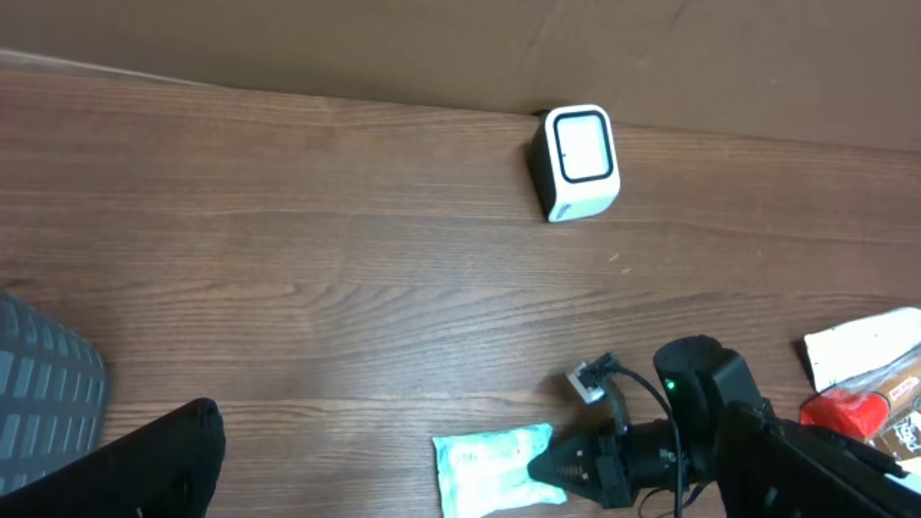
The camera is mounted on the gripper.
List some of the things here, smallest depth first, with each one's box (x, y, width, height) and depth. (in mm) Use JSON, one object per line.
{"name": "gray plastic basket", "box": [0, 291, 109, 205], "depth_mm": 345}
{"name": "red plastic package", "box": [800, 348, 121, 94], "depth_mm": 533}
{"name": "white black cube", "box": [528, 105, 92, 118], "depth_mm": 560}

